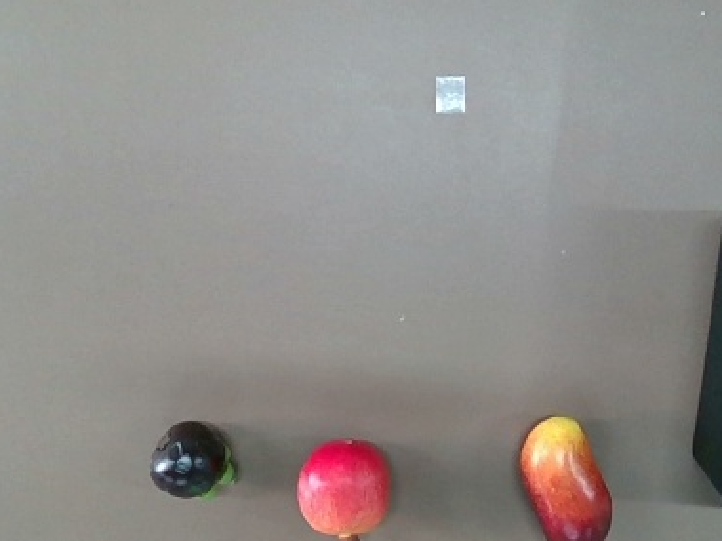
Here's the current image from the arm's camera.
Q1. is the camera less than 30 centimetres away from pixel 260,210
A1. No.

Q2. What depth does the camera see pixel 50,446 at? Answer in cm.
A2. It's about 66.7 centimetres away.

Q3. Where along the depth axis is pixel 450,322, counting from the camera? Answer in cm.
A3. Roughly 62.8 centimetres from the viewpoint.

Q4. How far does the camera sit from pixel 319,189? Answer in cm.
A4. Looks like 62.7 centimetres.

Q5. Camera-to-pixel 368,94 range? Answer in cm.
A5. It's 61.8 centimetres away.

